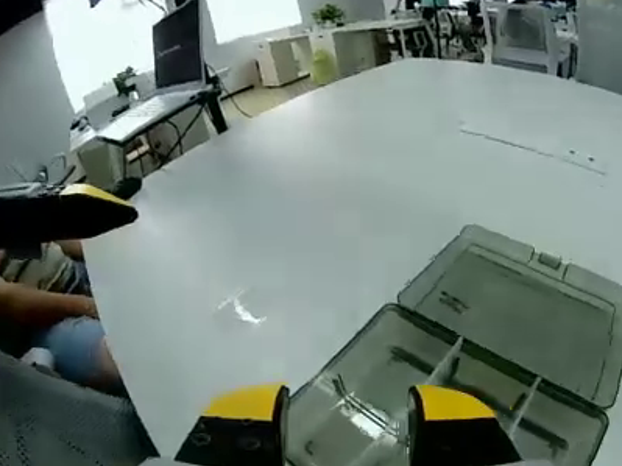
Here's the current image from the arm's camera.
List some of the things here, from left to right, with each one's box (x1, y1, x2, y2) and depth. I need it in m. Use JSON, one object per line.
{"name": "white cabinet", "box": [256, 37, 307, 87], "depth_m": 4.097}
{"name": "white cabinet", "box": [310, 30, 377, 78], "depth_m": 3.644}
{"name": "green potted plant", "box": [312, 3, 345, 26], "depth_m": 3.674}
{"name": "white office chair", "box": [491, 5, 560, 76], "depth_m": 1.499}

